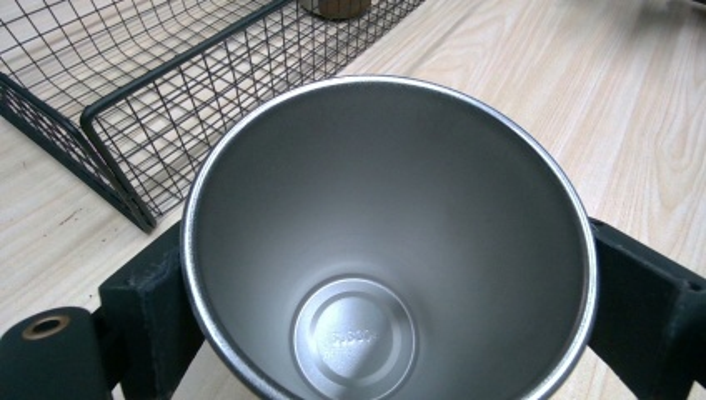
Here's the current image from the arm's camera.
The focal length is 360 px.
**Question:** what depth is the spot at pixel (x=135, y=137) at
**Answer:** About 230mm

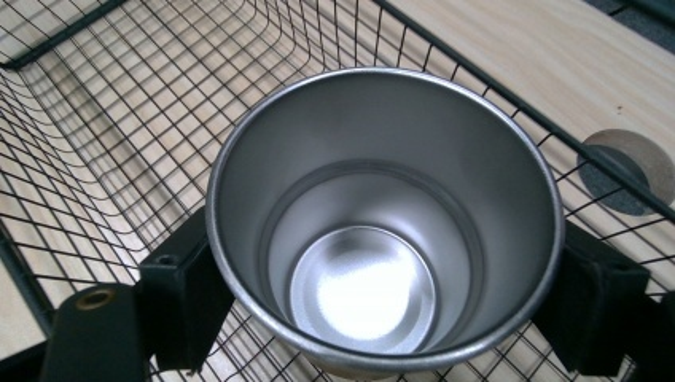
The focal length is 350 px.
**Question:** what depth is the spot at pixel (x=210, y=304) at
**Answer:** About 72mm

